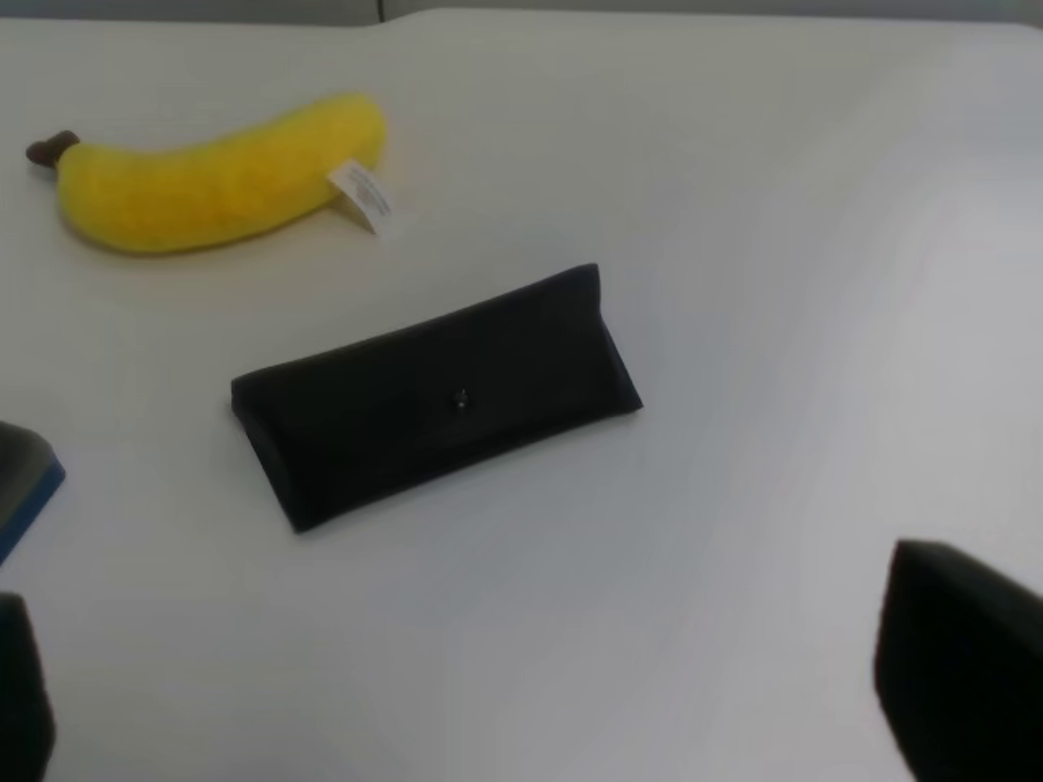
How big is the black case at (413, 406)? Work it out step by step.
Physical size ≈ 15.9 cm
Endpoints: (260, 457), (611, 342)
Size in pixels = √((611 - 260)² + (457 - 342)²) = 369 px
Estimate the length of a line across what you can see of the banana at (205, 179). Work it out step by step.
Physical size ≈ 14.9 cm
Endpoints: (59, 199), (377, 157)
Size in pixels = √((377 - 59)² + (199 - 157)²) = 321 px
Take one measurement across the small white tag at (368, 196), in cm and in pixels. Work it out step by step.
Physical size ≈ 3.3 cm
Endpoints: (342, 166), (389, 221)
Size in pixels = √((389 - 342)² + (221 - 166)²) = 72 px
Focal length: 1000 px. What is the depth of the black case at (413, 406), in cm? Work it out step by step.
Depth = focal length · physical size / size in pixels = 1000 · 15.9 / 369 = 43.1 cm
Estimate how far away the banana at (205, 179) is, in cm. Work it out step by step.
Depth = focal length · physical size / size in pixels = 1000 · 14.9 / 321 = 46.4 cm
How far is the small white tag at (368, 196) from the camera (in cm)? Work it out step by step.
Depth = focal length · physical size / size in pixels = 1000 · 3.3 / 72 = 45.8 cm
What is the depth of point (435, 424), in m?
0.42
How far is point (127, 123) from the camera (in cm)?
53.8
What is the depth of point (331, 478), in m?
0.41
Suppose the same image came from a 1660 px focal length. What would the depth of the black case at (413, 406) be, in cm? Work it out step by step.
Depth = focal length · physical size / size in pixels = 1660 · 15.9 / 369 = 71.5 cm
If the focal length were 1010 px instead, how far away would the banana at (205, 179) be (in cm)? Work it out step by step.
Depth = focal length · physical size / size in pixels = 1010 · 14.9 / 321 = 46.9 cm
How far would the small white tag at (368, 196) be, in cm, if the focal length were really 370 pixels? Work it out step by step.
Depth = focal length · physical size / size in pixels = 370 · 3.3 / 72 = 17.0 cm
